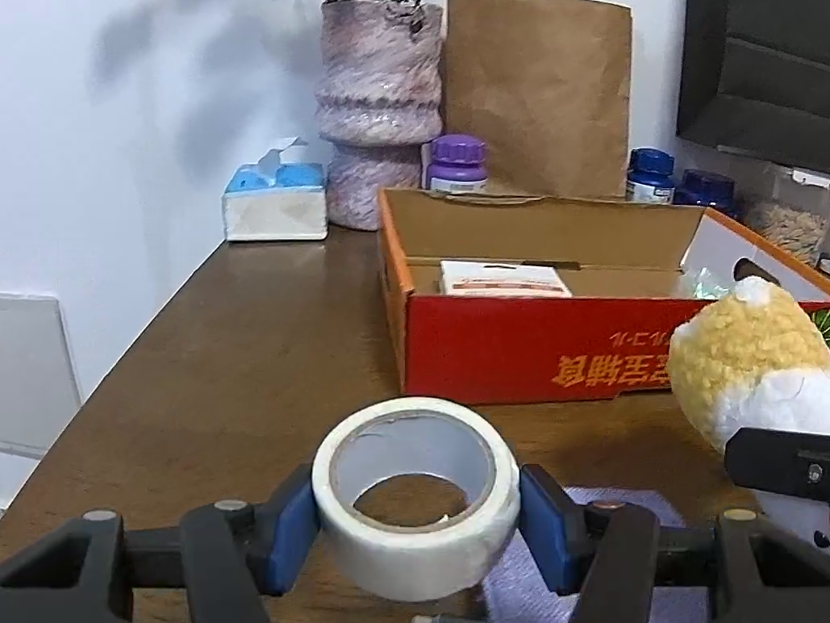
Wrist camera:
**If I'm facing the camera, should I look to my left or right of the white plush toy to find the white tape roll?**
Right

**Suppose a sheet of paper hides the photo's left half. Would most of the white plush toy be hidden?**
No

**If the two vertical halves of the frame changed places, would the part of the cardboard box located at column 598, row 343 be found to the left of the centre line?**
Yes

